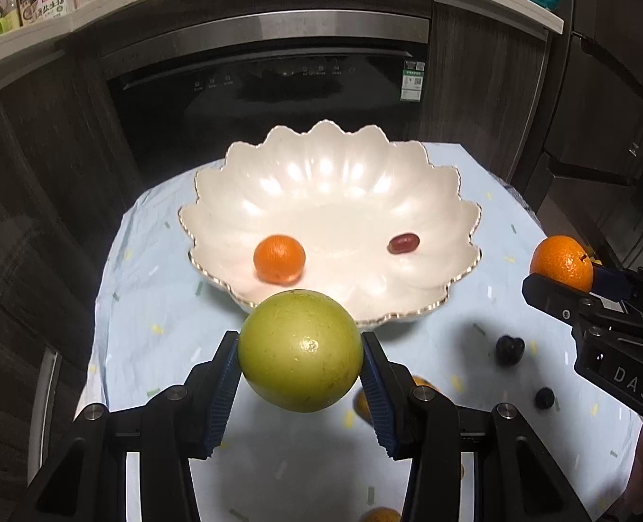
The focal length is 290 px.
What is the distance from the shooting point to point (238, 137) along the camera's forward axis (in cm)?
50.6

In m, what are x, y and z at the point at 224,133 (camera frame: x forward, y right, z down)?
(0.493, -0.179, -0.241)

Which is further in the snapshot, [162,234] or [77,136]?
[77,136]

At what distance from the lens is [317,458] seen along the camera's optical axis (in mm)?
176

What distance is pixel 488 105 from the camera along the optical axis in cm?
50.0

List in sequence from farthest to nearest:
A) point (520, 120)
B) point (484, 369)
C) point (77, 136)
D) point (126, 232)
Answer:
point (520, 120), point (77, 136), point (126, 232), point (484, 369)

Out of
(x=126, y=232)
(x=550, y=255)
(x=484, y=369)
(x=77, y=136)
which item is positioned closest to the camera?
(x=550, y=255)

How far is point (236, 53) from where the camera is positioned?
0.380 metres

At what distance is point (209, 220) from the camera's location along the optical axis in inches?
10.72

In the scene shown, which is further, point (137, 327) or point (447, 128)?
point (447, 128)

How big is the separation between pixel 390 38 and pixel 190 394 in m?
0.549

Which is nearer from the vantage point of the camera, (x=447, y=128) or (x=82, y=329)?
(x=82, y=329)

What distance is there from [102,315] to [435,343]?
321 mm

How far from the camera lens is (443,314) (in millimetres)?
254

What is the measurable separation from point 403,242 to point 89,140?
0.545 meters

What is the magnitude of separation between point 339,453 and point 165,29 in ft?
1.926

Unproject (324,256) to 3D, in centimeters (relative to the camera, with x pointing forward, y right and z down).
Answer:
(29.0, 0.3, -0.5)

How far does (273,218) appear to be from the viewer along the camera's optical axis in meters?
0.325

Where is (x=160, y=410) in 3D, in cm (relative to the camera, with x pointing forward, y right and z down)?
(6.1, -4.1, 3.9)

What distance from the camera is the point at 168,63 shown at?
359 millimetres

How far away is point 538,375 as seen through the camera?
204 millimetres

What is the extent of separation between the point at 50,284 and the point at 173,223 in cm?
21.7

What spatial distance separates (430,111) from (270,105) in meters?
0.315
